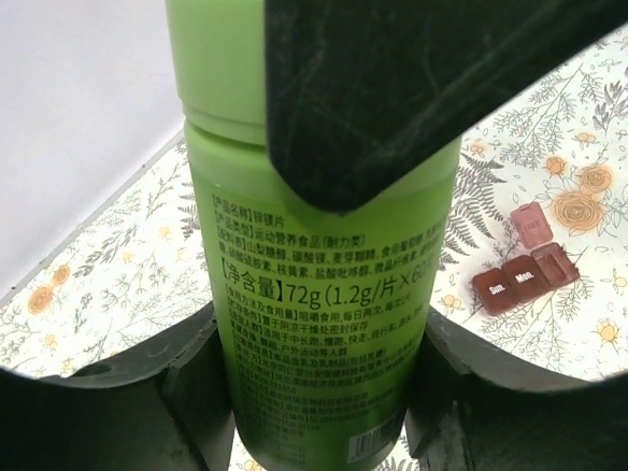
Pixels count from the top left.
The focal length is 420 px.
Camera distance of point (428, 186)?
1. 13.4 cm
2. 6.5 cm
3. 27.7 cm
2
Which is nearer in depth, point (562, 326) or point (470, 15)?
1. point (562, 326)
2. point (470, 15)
2
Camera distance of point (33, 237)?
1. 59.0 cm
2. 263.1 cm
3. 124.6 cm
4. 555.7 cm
1
